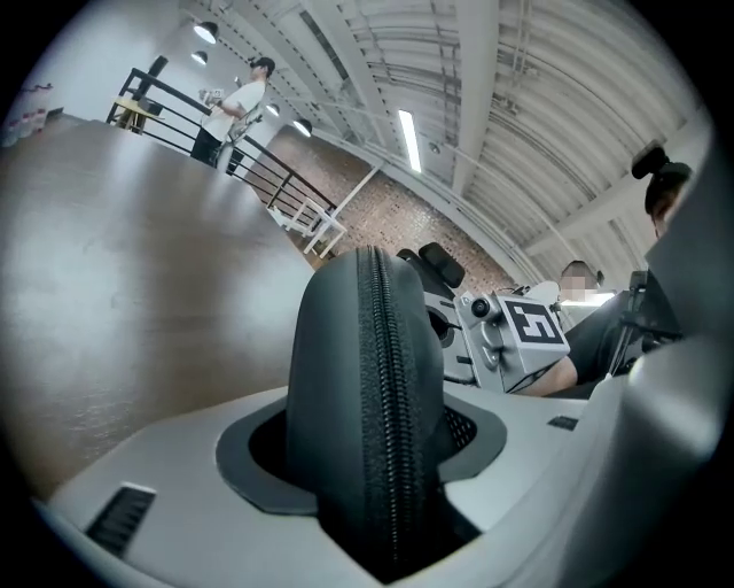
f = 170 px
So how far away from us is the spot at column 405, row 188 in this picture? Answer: 361.3 cm.
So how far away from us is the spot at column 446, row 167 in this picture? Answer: 273.9 cm.
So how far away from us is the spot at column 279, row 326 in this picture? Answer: 27.0 cm.
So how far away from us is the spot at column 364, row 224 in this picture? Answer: 389.7 cm.
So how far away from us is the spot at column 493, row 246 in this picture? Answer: 294.1 cm.
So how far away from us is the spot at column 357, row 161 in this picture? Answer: 398.9 cm.
